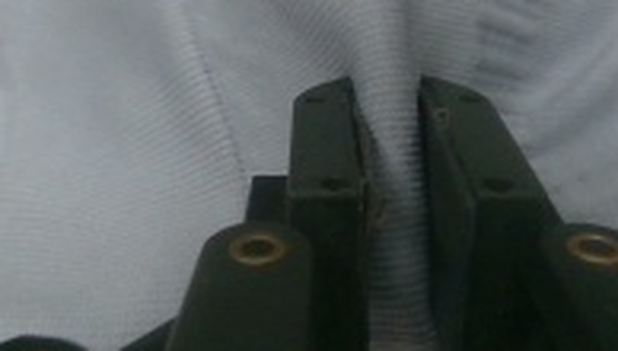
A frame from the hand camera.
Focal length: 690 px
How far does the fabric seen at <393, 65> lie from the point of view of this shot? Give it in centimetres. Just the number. 10.3
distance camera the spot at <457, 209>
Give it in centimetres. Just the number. 8.0
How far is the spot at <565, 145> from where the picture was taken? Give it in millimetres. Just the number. 151
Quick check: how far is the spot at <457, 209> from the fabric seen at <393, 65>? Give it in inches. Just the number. 1.2
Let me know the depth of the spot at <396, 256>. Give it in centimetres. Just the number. 9.9
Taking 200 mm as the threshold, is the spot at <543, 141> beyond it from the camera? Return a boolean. False
